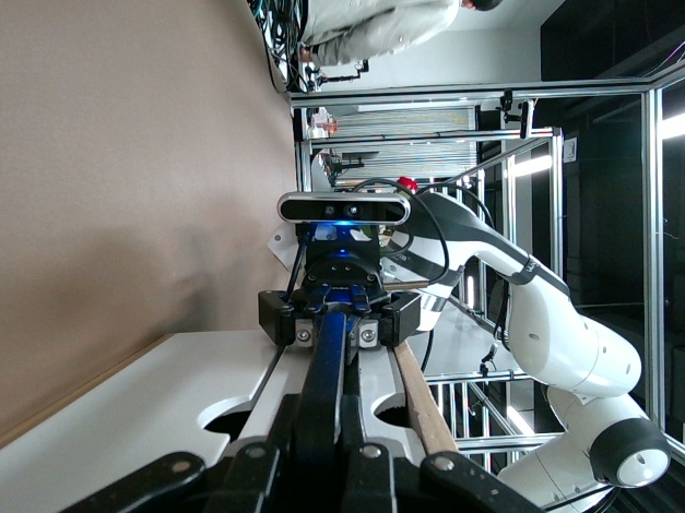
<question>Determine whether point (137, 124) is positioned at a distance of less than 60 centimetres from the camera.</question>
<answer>Yep.</answer>
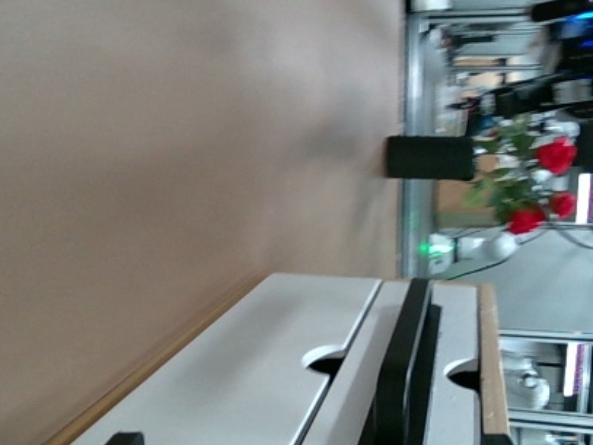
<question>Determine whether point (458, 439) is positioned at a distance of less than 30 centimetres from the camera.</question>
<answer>Yep.</answer>
